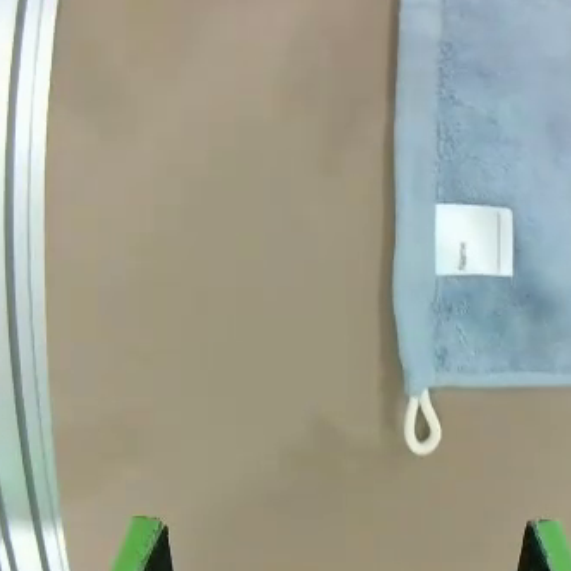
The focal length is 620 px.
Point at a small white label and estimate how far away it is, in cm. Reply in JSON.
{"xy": [475, 241], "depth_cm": 26.9}
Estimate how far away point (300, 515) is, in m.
0.295
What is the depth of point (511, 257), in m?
0.273
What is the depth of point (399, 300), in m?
0.272
